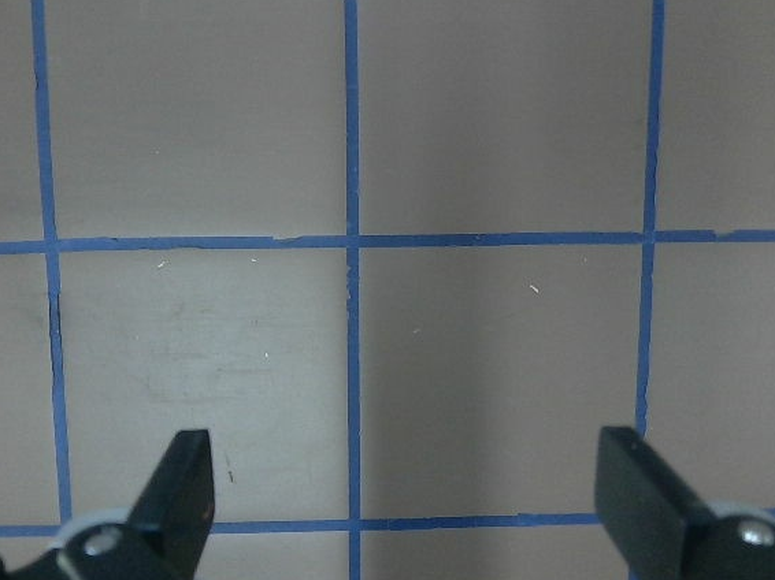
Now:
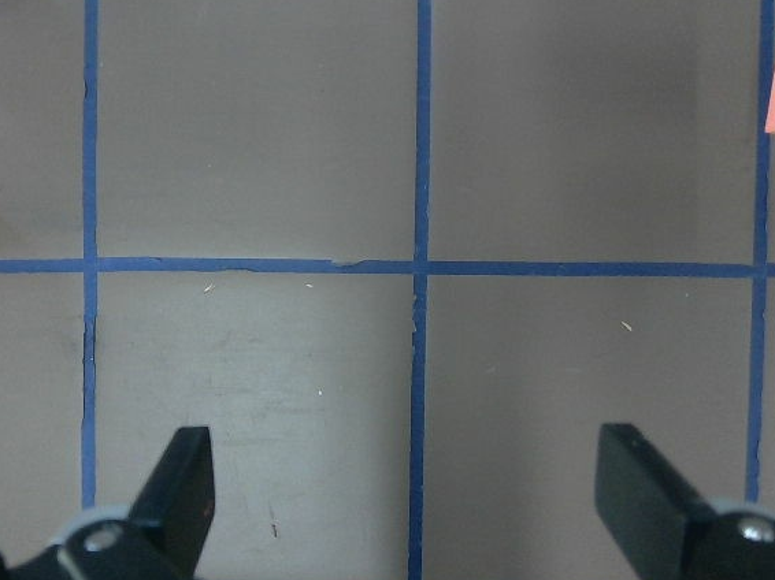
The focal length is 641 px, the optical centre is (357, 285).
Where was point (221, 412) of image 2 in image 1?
[178, 375]
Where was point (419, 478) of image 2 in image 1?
[357, 426]
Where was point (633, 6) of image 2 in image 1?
[539, 0]
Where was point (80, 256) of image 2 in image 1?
[40, 238]
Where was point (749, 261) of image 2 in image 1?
[639, 229]
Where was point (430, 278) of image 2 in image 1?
[362, 250]
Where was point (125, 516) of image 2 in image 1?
on the gripper
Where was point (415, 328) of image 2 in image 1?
[349, 296]
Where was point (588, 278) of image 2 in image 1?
[500, 247]
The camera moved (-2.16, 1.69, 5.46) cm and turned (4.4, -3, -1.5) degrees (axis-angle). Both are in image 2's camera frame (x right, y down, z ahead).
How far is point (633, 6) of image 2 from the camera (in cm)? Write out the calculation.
Same point in image 1: (539, 0)
Lens distortion: small
Without the rotation = (539, 0) rotated by (-4.4, 3, 1.5) degrees = (576, 58)
Shift in x = 576 - 633 = -57 px
Pixels from centre = 576 - 357 = 219 px
Depth = (focal length * move right - pixels from centre * move ahead) / shift = (641 * (-2.16) - 219 * 5.46) / (-57) = (-1384.56 - 1195.74) / (-57) = -2580.3 / (-57) = 45.3 cm
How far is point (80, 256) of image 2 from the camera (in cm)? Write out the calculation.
Same point in image 1: (40, 238)
Lens distortion: small
Without the rotation = (40, 238) rotated by (-4.4, 3, 1.5) degrees = (82, 280)
Shift in y = 280 - 256 = 24 px
Pixels from centre = 280 - 285 = -5 px
Depth = (focal length * move down - pixels from centre * move ahead) / shift = (641 * 1.69 - (-5) * 5.46) / 24 = (1083.29 - (-27.3)) / 24 = 1110.59 / 24 = 46.3 cm
